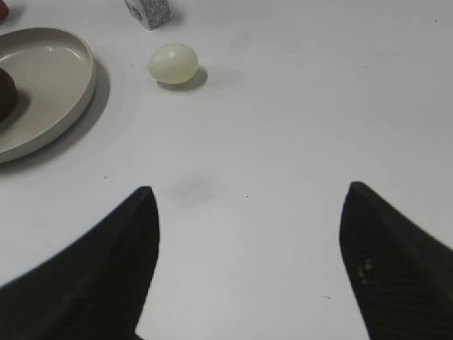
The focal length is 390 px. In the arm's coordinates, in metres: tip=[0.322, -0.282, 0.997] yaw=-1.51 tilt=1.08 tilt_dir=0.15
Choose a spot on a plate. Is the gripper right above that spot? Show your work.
Plate: pixel (47, 64)
Spot straight below the gripper: (289, 331)
Offset right in the image ≈ -0.256 m
Offset up in the image ≈ 0.286 m
Image right, in the arm's axes = (cos(yaw), sin(yaw)) = (cos(-1.51), sin(-1.51)) = (0.061, -0.998)
Image up, in the arm's axes = (-sin(yaw), cos(yaw)) = (0.998, 0.061)
Move = offset right × image right + offset up × image up = -0.256 × (0.061, -0.998) + 0.286 × (0.998, 0.061) = (0.270, 0.273) m
Target = tip + move = (0.322, -0.282) + (0.270, 0.273) = (0.592, -0.009) m
Distance to move = √(0.270² + 0.273²) = 0.384 m
Lined up (within 0.02 m)? 0.384 ≥ 0.02, so no
